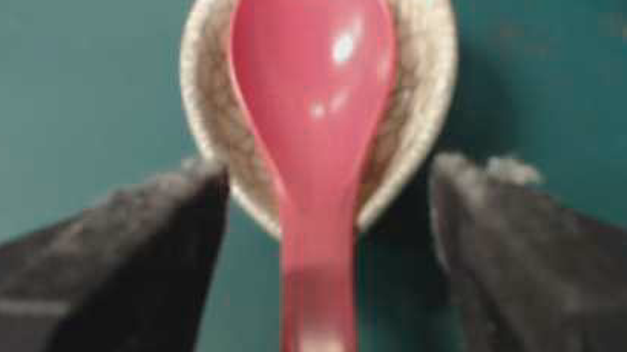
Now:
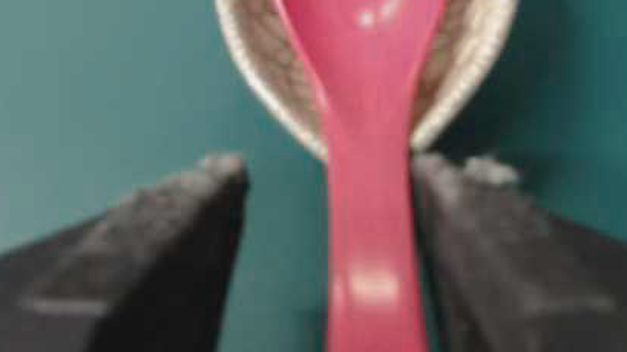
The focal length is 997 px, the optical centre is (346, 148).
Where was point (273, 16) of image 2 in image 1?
[235, 107]
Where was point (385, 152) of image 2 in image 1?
[334, 228]
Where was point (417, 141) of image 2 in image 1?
[362, 220]
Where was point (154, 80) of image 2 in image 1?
[130, 170]
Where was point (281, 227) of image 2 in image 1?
[247, 302]
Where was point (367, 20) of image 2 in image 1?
[318, 111]
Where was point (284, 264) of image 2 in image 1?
[249, 335]
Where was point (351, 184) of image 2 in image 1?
[300, 259]
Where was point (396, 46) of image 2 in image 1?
[343, 134]
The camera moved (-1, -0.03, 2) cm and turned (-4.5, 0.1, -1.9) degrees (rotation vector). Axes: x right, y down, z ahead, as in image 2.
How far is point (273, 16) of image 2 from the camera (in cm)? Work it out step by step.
Same point in image 1: (235, 107)
Lens distortion: small
Corrected for the turn = (235, 107) rotated by (4.5, -0.1, 1.9) degrees = (235, 24)
Shift in x = 235 - 273 = -38 px
Pixels from centre = 235 - 346 = -111 px
Depth = (focal length * move right - pixels from centre * move ahead) / shift = (997 * (-1) - (-111) * 2) / (-38) = (-997 - (-222)) / (-38) = -775 / (-38) = 20.4 cm
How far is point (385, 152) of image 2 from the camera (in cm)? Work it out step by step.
Same point in image 1: (334, 228)
Lens distortion: small
Corrected for the turn = (334, 228) rotated by (4.5, -0.1, 1.9) degrees = (331, 149)
Shift in x = 331 - 385 = -54 px
Pixels from centre = 331 - 346 = -15 px
Depth = (focal length * move right - pixels from centre * move ahead) / shift = (997 * (-1) - (-15) * 2) / (-54) = (-997 - (-30)) / (-54) = -967 / (-54) = 17.9 cm
